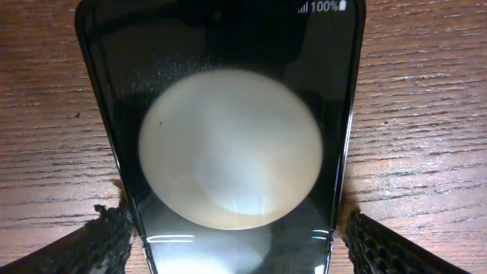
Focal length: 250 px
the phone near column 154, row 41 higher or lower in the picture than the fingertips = higher
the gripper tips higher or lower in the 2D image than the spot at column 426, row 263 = higher
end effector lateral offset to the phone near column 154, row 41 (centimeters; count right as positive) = -2.2
